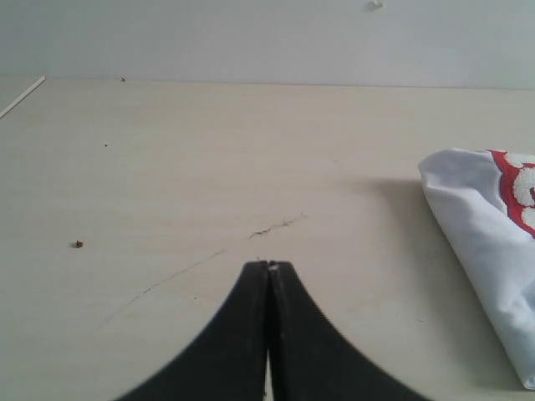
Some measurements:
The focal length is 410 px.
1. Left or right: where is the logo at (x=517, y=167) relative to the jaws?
right
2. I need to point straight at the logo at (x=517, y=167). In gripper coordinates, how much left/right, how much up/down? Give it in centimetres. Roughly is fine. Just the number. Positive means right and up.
24, -5
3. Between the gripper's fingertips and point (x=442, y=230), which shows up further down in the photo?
the gripper's fingertips
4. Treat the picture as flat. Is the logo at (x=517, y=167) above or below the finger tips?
above
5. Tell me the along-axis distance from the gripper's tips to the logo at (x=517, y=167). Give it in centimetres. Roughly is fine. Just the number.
27
